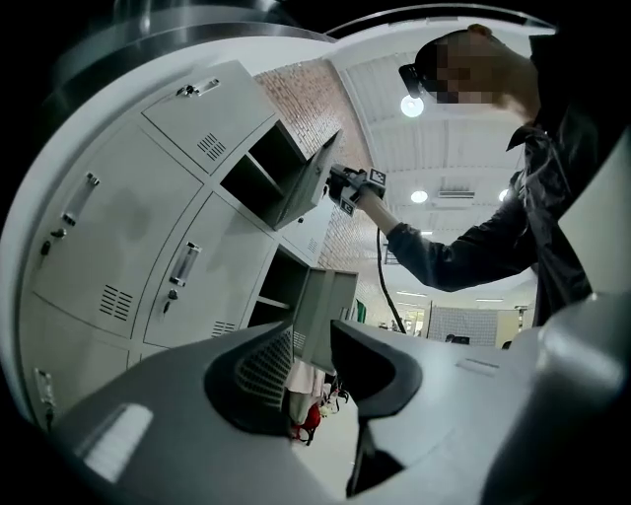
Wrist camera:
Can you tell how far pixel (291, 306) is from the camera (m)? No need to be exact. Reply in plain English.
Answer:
Looking through the camera, pixel (291, 306) is about 0.7 metres away.
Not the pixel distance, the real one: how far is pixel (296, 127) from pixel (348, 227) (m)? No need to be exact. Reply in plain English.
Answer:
Pixel (296, 127) and pixel (348, 227) are 1.6 metres apart.
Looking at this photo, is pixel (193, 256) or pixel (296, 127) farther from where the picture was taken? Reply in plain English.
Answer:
Measured from the camera, the farther of pixel (193, 256) and pixel (296, 127) is pixel (296, 127).
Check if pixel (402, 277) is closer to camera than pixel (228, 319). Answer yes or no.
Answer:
no
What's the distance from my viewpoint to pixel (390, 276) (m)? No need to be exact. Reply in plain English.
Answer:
Measured from the camera, pixel (390, 276) is 5.3 metres away.
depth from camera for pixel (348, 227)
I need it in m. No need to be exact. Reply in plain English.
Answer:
In camera coordinates, pixel (348, 227) has a depth of 2.4 metres.
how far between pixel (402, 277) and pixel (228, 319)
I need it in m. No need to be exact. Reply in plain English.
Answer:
In the real scene, pixel (402, 277) and pixel (228, 319) are separated by 5.9 metres, point to point.
